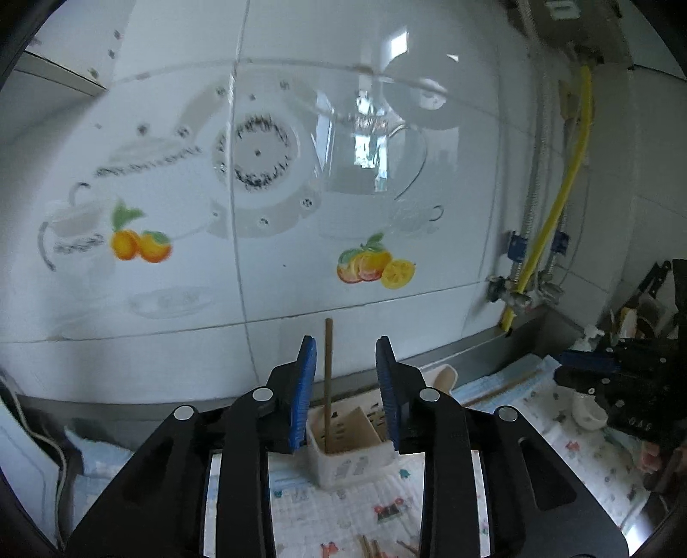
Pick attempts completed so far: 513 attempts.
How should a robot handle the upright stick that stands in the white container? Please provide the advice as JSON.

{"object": "upright stick", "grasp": "close the jaws gently around its exposed upper part", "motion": "lift straight up until it clears the container", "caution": "avoid tipping the container or bending the stick"}

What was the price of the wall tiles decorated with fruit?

The photo cannot show that.

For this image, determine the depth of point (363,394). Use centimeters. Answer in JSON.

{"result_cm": 27.3}

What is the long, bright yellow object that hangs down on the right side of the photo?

It is a yellow hose or pipe.

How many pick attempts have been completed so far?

A total of 513 pick attempts have been completed so far.

